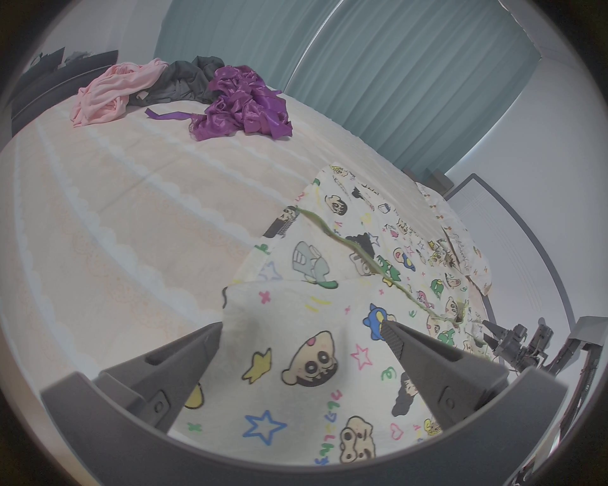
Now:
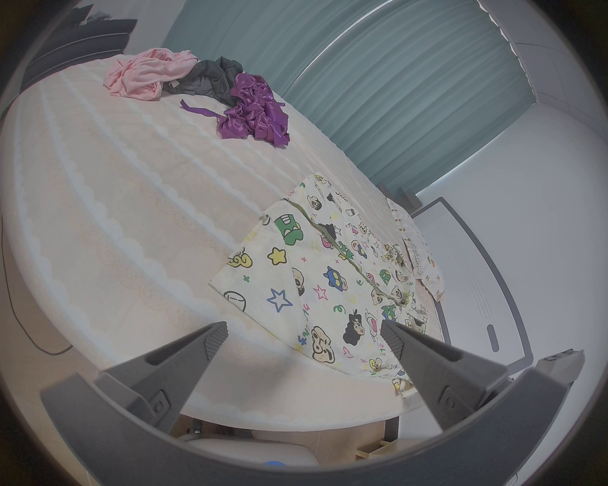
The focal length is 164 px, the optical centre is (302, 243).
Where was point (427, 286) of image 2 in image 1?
[474, 281]
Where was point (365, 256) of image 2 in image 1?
[412, 268]
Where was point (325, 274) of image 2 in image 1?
[365, 321]
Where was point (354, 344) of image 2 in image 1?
[406, 412]
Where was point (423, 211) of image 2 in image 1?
[456, 191]
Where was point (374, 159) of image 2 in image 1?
[394, 142]
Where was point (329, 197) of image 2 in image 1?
[355, 193]
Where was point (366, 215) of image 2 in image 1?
[402, 207]
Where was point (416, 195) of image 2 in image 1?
[445, 174]
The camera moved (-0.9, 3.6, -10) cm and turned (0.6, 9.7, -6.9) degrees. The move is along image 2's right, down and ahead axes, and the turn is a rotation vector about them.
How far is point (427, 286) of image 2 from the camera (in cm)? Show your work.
Same point in image 1: (474, 281)
Lens distortion: too large to triangulate
Depth ~ 75.5 cm
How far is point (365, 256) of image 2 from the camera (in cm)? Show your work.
Same point in image 1: (412, 268)
Lens distortion: too large to triangulate
Depth ~ 38.5 cm
